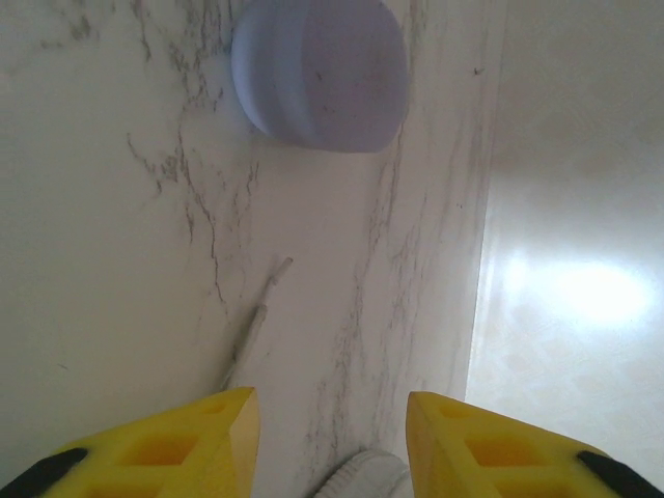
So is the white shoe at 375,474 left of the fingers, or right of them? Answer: right
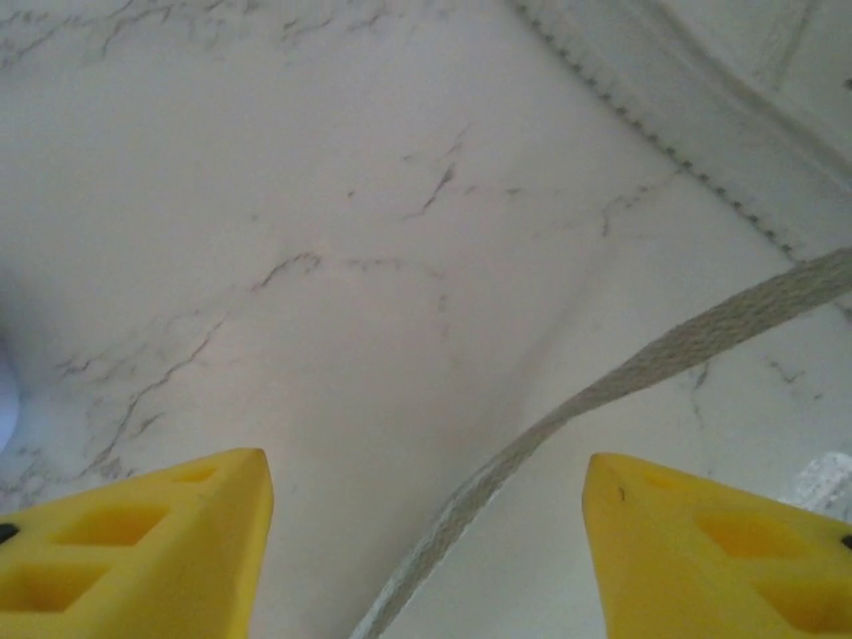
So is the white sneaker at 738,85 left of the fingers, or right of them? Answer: right
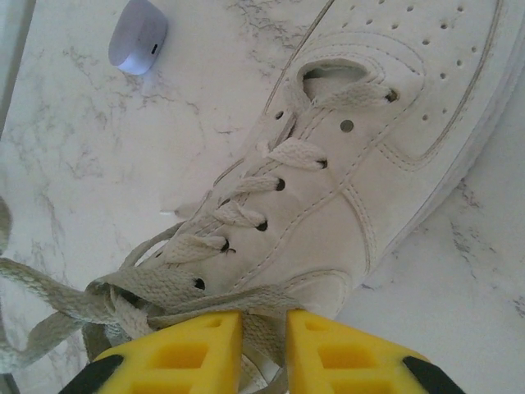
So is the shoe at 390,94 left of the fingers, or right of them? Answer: right
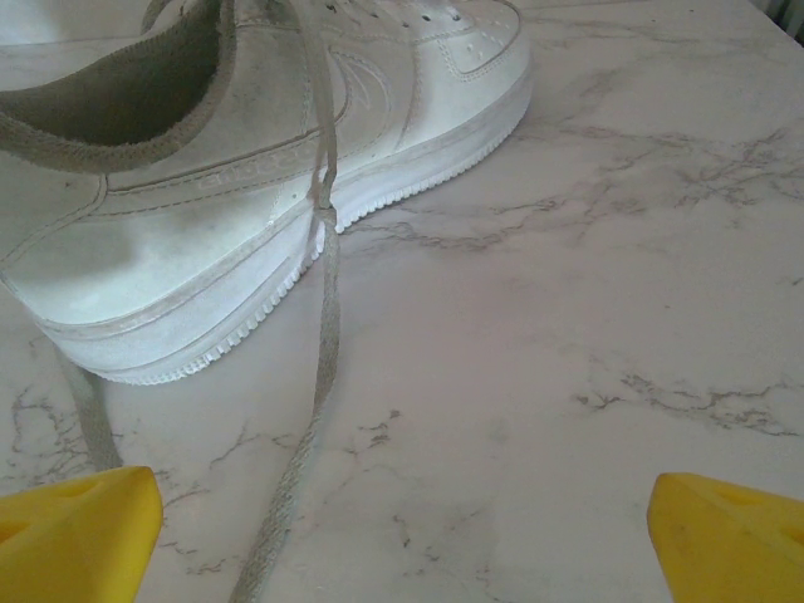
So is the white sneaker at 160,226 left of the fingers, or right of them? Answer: left
